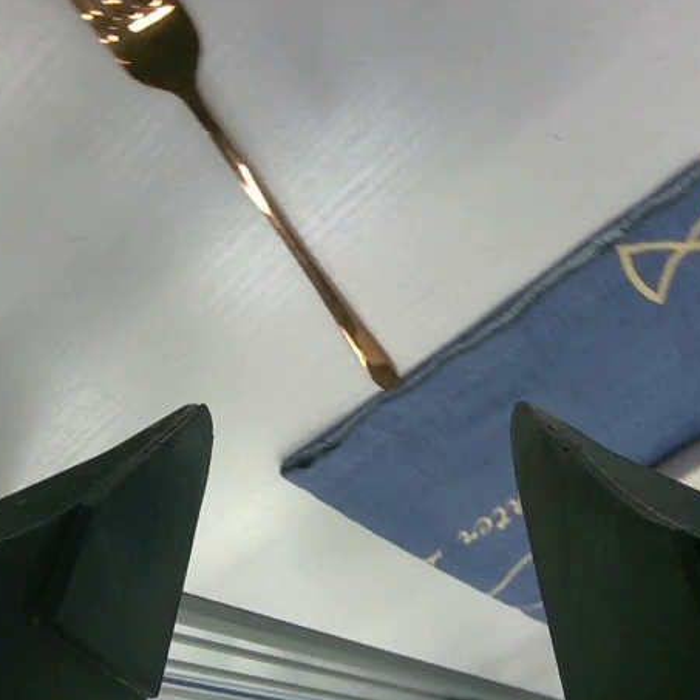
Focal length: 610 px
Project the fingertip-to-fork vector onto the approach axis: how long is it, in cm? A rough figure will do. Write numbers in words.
nine centimetres
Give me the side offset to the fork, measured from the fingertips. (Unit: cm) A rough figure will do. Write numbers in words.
left: six centimetres
